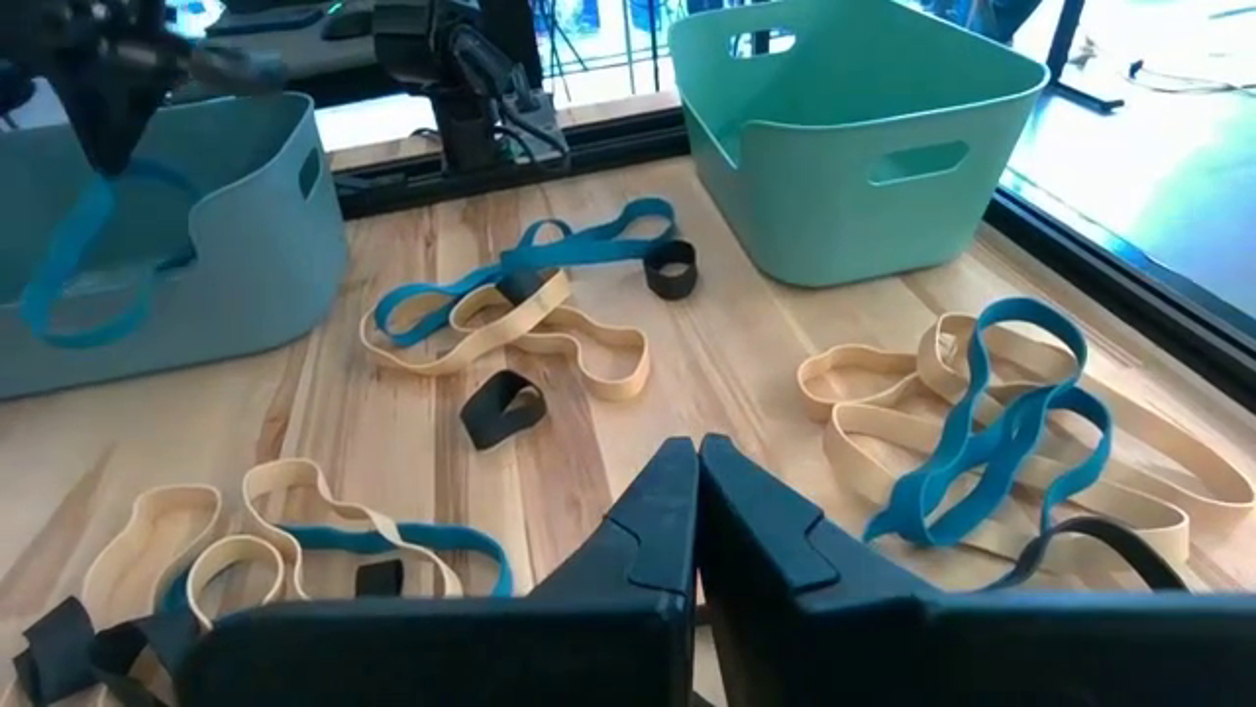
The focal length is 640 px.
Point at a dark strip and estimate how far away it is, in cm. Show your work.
Position in the image: (495, 421)
Endpoints: (489, 381), (514, 432)
Span in pixels = √((514 - 489)² + (432 - 381)²) = 57 px
Physical span ≈ 3.3 cm
Depth = focal length × physical span / span in pixels = 640 × 3.3 / 57 = 37.1 cm
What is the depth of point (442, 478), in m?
0.332
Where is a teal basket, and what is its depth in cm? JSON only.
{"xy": [856, 128], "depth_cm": 33.2}
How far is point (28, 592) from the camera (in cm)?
30.1
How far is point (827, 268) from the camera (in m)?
0.407
